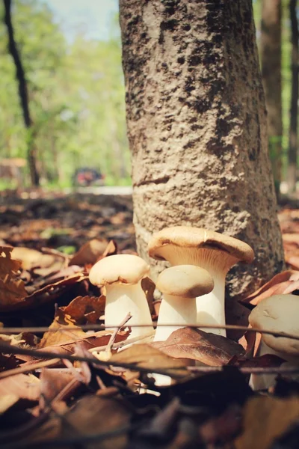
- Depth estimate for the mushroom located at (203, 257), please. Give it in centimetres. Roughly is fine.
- 36 centimetres
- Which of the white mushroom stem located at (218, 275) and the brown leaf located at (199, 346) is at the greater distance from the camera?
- the white mushroom stem
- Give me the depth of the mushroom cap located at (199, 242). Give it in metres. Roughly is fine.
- 0.34 metres
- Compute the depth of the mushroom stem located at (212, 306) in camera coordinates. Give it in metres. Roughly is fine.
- 0.36 metres
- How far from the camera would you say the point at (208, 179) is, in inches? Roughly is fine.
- 15 inches
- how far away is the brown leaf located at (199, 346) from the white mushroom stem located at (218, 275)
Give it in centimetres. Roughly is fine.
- 7 centimetres
